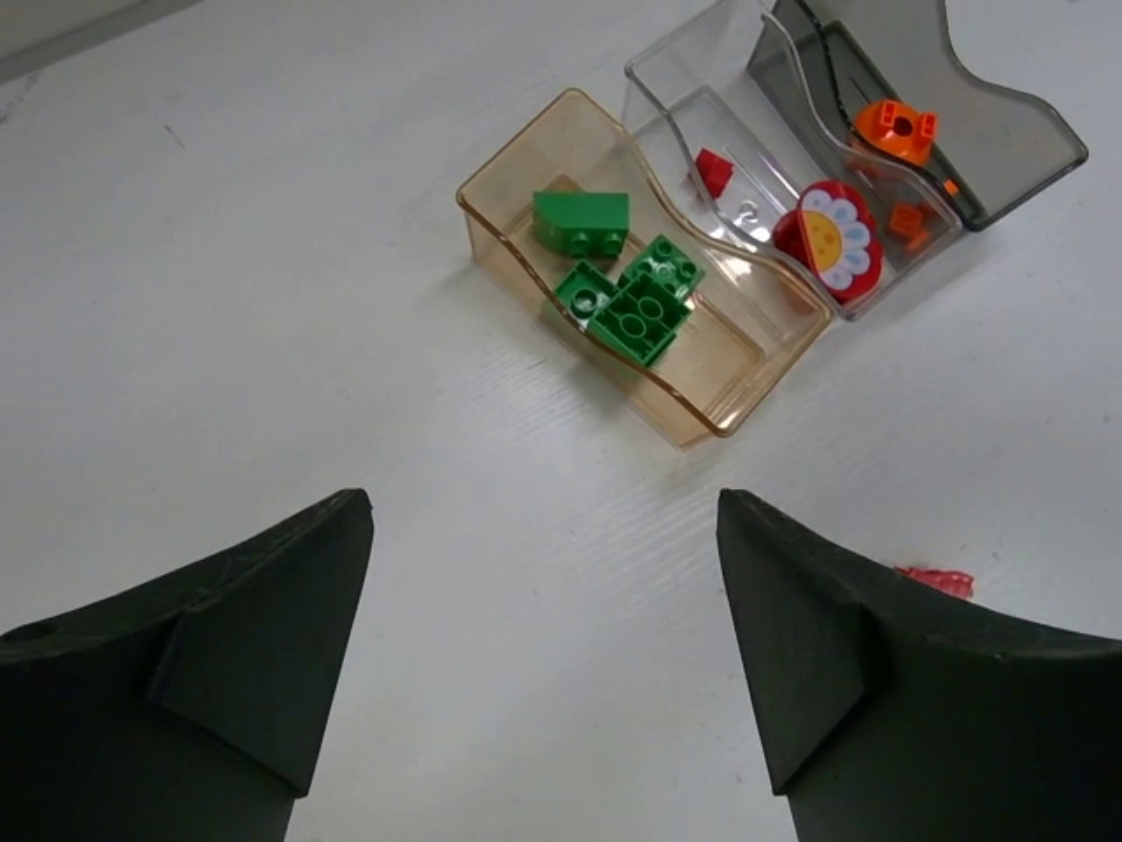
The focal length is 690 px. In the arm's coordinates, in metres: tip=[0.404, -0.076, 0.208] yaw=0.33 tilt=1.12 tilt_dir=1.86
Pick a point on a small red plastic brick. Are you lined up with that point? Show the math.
Small red plastic brick: pixel (714, 167)
Where the gripper would land, going straight down: (527, 554)
Error right in the image ≈ 0.098 m
Error up in the image ≈ 0.201 m
Image right, in the arm's axes = (cos(yaw), sin(yaw)) = (cos(0.33), sin(0.33)) = (0.946, 0.324)
Image up, in the arm's axes = (-sin(yaw), cos(yaw)) = (-0.324, 0.946)
Move = error right * image right + error up * image up = 0.098 * (0.946, 0.324) + 0.201 * (-0.324, 0.946) = (0.028, 0.222) m
Goal = tip + move = (0.404, -0.076) + (0.028, 0.222) = (0.432, 0.146) m
Length of the move = sqrt(0.028^2 + 0.222^2) = 0.224 m
Lined up (within 0.02 m)? 0.224 >= 0.02, so no
